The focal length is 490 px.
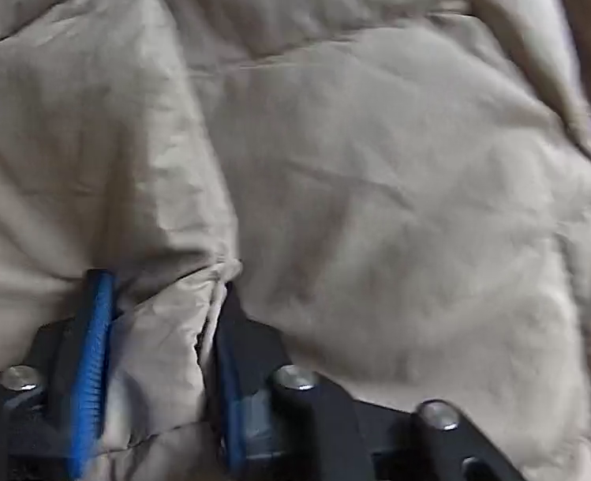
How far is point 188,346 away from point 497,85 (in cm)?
10.3

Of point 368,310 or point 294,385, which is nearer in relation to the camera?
point 294,385

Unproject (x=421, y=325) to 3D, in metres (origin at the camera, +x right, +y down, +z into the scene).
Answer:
(0.030, 0.020, 0.110)

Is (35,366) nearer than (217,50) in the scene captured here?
Yes

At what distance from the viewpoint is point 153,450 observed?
85 mm

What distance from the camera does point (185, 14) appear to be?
13.0 cm

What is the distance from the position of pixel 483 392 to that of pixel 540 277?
0.031 meters

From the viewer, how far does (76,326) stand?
0.289 feet

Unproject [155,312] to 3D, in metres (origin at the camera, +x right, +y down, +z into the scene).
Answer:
(-0.028, 0.015, 0.095)

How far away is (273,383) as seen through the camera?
8.1 centimetres

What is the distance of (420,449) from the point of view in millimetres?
73

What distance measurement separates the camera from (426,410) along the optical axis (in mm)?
78

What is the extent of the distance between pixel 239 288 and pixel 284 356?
0.034m

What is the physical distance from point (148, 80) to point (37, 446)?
8.4cm

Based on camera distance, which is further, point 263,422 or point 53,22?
point 53,22

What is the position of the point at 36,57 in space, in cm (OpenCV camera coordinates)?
(-7.0, -5.0, 11.3)

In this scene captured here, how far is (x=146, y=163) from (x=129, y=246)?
1.9 cm

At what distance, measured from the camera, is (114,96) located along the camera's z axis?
0.348ft

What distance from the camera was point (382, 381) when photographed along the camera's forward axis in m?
0.110

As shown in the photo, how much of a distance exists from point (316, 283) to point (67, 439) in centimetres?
6.8

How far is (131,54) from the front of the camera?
109mm
